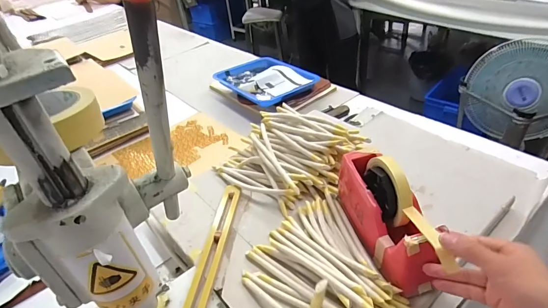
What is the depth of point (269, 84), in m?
1.02
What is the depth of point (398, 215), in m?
0.45
